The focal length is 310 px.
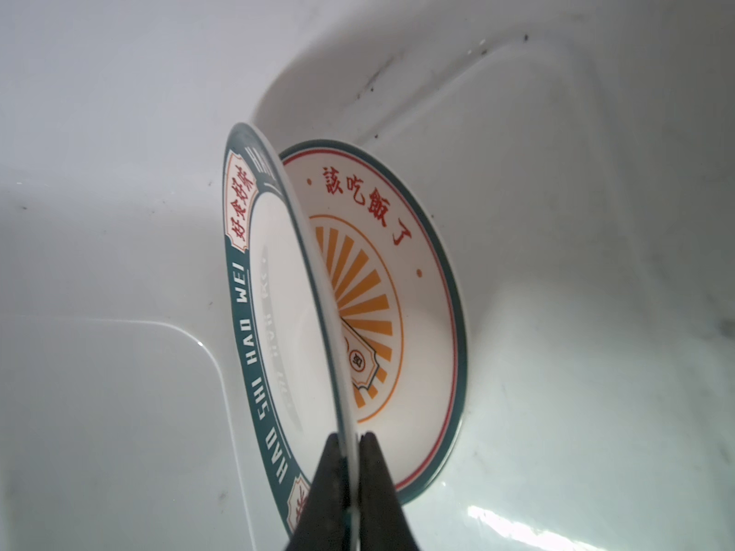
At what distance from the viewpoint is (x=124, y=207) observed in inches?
7.45

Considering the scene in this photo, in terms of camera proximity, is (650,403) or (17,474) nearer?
(650,403)

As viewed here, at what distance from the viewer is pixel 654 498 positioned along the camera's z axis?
9.6 centimetres

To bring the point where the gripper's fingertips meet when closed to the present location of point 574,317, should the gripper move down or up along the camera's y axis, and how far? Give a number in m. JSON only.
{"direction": "up", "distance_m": 0.037}

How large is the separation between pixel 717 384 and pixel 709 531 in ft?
0.126

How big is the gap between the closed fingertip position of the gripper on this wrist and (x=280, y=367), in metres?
0.069

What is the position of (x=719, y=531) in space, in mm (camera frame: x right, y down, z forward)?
(92, 63, 88)

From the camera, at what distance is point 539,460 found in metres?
0.115

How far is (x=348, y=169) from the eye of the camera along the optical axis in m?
0.142

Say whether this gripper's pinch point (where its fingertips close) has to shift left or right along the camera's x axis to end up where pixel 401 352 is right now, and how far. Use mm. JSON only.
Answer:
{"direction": "right", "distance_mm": 21}

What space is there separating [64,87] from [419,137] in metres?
0.147

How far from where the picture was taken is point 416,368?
5.43 inches

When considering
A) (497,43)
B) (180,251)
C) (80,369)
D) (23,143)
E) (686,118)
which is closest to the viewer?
(686,118)

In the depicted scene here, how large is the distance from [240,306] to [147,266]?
0.279ft

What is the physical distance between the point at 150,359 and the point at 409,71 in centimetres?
21.3

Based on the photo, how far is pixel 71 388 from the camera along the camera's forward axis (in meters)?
0.165

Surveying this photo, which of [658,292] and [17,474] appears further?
[17,474]

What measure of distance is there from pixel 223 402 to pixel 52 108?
0.592ft

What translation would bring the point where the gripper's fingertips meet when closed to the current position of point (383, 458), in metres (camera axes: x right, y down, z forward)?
(0.010, -0.004, -0.013)

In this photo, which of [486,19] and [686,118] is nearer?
[686,118]

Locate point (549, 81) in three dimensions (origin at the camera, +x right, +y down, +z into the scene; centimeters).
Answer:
(5.7, -5.7, 10.0)

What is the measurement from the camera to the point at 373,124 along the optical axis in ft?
0.479

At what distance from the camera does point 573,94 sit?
3.78 inches

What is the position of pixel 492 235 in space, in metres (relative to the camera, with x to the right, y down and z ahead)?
(0.046, -0.014, 0.117)

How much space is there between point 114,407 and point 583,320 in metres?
0.237

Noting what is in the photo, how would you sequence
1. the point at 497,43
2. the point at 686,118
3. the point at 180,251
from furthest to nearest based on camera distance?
the point at 180,251 → the point at 497,43 → the point at 686,118

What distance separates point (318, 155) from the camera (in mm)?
153
